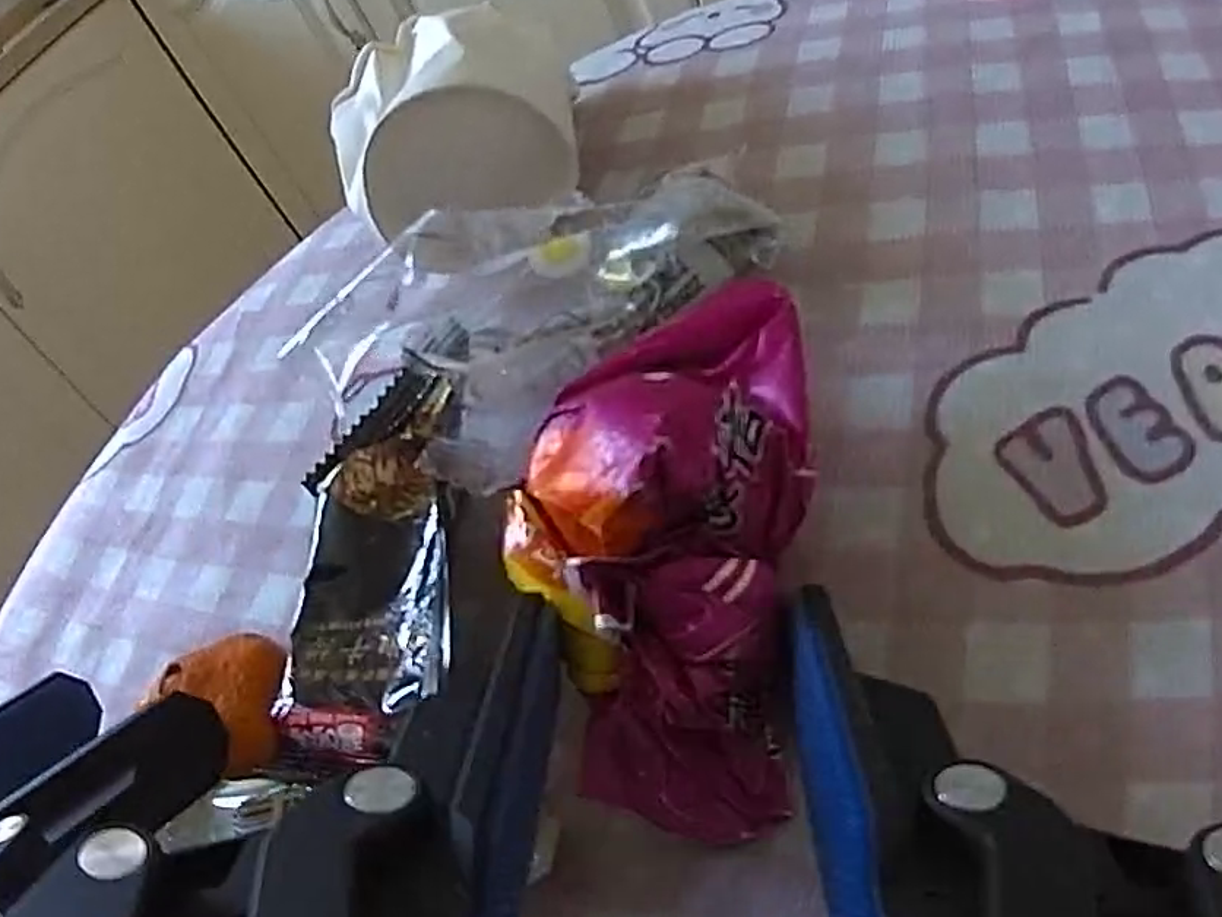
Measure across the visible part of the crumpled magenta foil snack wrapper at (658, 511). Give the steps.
Actual size: about 7.2 cm
Opposite edges: (637, 817), (673, 316)
Size in the image = sqrt((673 - 637)^2 + (817 - 316)^2) = 502 px
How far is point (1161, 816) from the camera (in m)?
0.094
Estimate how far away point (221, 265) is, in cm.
122.6
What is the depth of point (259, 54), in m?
1.031
